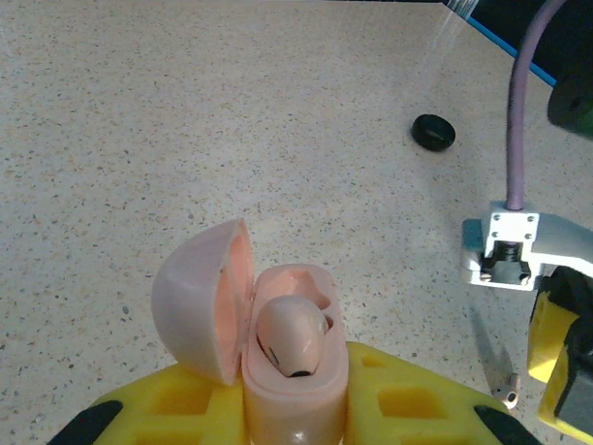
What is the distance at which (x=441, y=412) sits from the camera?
0.062 meters

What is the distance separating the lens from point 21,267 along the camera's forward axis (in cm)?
23.4

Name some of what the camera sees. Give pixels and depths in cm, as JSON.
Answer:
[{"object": "pink charging case", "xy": [296, 385], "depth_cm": 6.4}, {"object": "desk", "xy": [176, 137], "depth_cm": 33.8}, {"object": "black puck", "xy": [434, 131], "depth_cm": 41.6}]

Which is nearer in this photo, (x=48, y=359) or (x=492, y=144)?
(x=48, y=359)

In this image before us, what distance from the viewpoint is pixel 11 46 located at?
35.6 cm

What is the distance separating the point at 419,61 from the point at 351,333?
455mm

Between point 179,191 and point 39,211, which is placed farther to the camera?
point 179,191

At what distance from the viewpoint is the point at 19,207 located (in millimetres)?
257

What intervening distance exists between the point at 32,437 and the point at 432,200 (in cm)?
35.1

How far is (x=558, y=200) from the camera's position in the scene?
429 mm

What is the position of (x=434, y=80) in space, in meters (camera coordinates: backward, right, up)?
(-0.531, 0.194, 0.199)

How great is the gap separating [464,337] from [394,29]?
51.6 cm

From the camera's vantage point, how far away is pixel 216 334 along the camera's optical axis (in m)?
0.061

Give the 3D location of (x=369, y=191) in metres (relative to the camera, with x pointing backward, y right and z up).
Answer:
(-0.358, 0.069, 0.029)

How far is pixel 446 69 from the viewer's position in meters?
0.566

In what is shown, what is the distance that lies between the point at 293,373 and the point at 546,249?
174 mm

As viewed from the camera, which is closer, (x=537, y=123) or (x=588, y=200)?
(x=588, y=200)

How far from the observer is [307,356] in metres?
0.065
